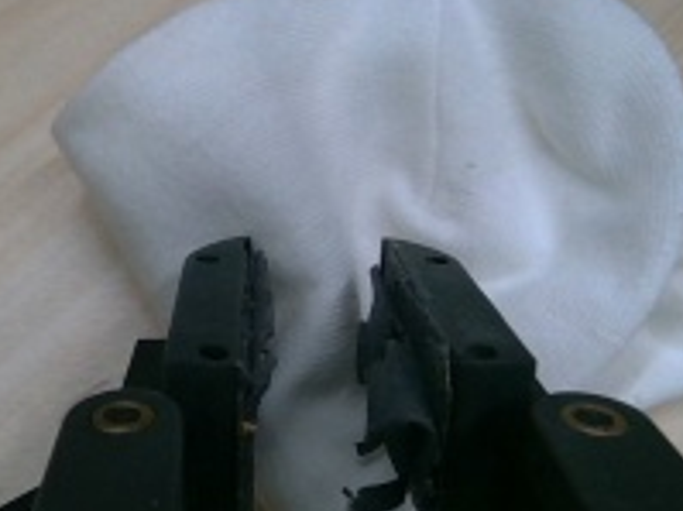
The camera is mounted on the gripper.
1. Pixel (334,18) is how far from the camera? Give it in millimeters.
Approx. 104 millimeters
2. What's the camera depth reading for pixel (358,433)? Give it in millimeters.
Approx. 92 millimeters
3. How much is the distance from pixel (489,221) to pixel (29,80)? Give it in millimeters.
Approx. 87 millimeters
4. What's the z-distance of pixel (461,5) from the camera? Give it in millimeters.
Approx. 107 millimeters
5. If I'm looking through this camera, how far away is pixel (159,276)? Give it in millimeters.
Approx. 98 millimeters
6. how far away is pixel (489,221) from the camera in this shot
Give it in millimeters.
Approx. 103 millimeters
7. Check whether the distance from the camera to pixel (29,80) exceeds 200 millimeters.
Nope
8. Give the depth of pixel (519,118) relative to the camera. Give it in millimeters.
Approx. 106 millimeters
